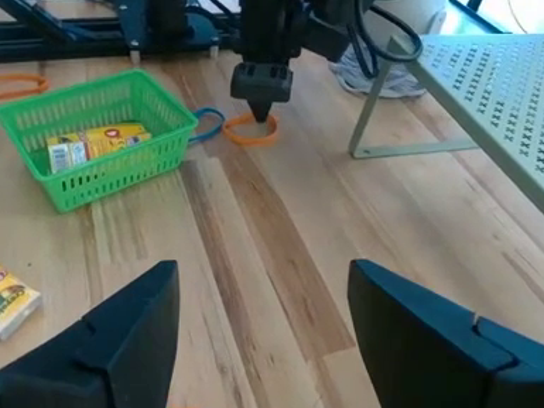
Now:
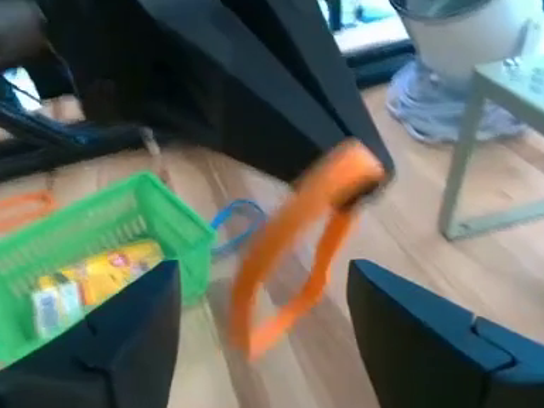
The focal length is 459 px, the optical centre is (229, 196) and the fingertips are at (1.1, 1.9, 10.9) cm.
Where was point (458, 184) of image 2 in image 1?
[365, 122]
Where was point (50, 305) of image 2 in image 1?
[61, 157]
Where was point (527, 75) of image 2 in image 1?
[433, 53]
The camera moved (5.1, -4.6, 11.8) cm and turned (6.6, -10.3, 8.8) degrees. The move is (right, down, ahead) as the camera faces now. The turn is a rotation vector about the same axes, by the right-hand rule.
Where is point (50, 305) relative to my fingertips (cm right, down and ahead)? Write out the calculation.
Match in image 1: (61, 157)
Lens distortion: small
Without the rotation = (61, 157) rotated by (-6.6, 10.3, -8.8) degrees = (150, 229)
Parallax in x = 150 - 50 = 100 px
Pixels from centre = 150 - 229 = -79 px
Depth = (focal length · move right - pixels from centre · move ahead) / parallax = (459 · 5.1 - (-79) · 11.8) / 100 = (2340.9 - (-932.2)) / 100 = 3273.1 / 100 = 32.7 cm
Right of the camera ≈ -12.9 cm
Down from the camera ≈ 7.9 cm
From the fingertips = (right, down, depth) - fingertips = (-12.9, 7.9, 32.7) - (1.1, 1.9, 10.9) = (-14.0, 6.0, 21.8) cm
If I closed now, would that point be between the fingertips? no
